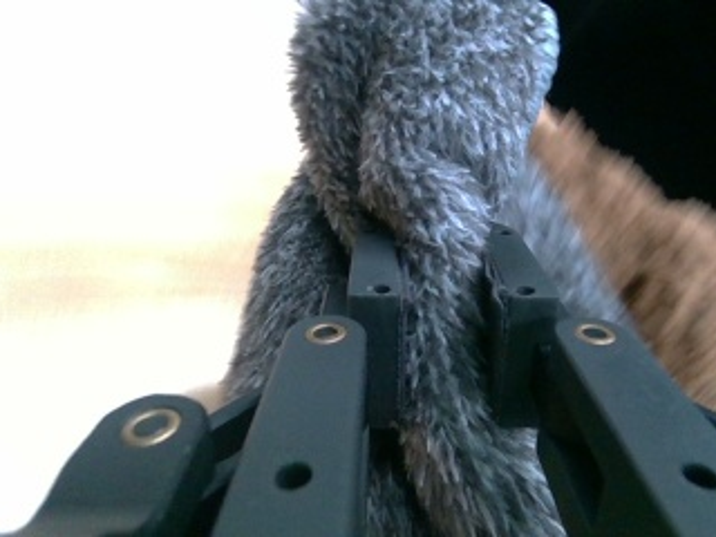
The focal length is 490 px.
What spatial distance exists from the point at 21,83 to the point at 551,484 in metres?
0.297

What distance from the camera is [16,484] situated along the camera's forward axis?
0.161 m

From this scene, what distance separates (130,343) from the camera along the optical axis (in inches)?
8.01

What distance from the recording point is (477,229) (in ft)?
0.316

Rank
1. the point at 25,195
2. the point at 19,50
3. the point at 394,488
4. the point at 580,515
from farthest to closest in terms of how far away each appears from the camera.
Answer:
the point at 19,50, the point at 25,195, the point at 394,488, the point at 580,515

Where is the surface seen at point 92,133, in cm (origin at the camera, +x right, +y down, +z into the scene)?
(-13.4, -6.9, 25.8)

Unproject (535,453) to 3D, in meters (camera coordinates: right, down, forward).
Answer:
(0.030, 0.032, 0.080)

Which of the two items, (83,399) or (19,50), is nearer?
(83,399)

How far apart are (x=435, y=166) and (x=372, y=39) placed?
0.035 meters

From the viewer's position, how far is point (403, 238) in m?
0.098

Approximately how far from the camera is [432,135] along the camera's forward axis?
100 mm

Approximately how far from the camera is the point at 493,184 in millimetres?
104

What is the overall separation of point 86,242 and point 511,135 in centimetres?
19.2

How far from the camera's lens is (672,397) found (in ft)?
0.192

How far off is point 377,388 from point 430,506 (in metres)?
0.022

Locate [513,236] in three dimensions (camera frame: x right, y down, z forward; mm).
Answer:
(33, -7, 100)

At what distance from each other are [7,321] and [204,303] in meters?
0.071

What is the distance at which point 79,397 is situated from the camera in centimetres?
18.3

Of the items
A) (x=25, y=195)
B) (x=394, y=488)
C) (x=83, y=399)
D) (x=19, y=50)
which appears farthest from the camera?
(x=19, y=50)

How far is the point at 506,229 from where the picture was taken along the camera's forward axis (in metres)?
0.103

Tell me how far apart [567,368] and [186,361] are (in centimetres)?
17.5

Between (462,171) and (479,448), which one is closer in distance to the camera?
(479,448)

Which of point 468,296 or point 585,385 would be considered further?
point 468,296
